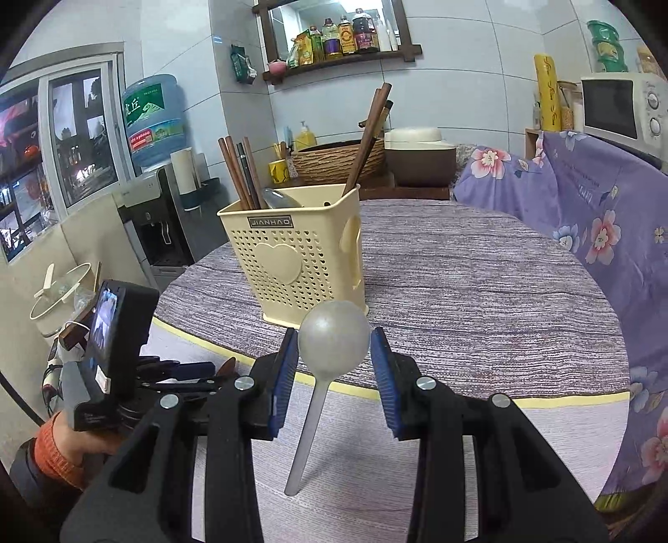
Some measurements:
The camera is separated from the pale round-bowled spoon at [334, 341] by 11.7 centimeters.
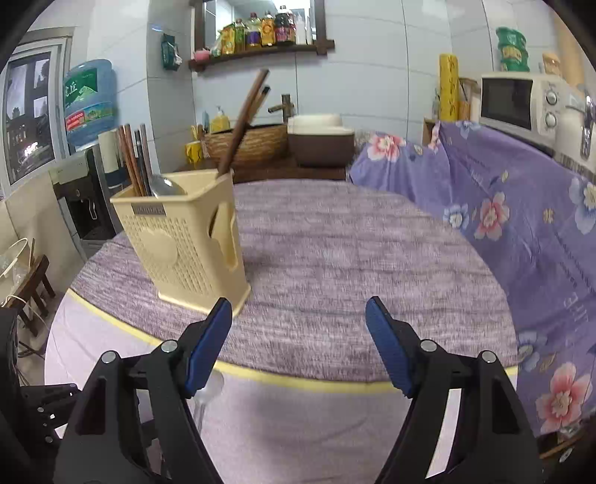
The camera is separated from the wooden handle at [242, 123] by 18.2 centimeters.
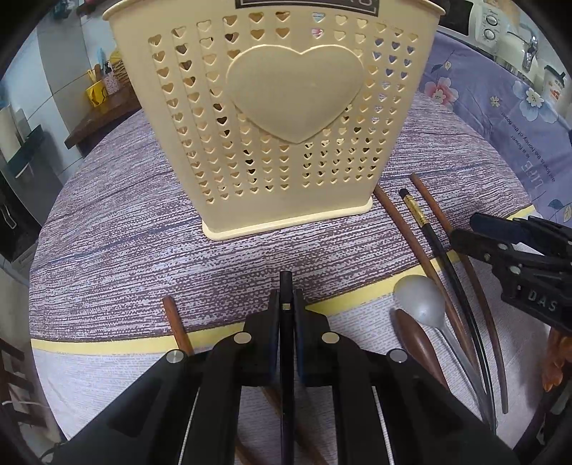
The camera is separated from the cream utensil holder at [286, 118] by 8.5 centimeters.
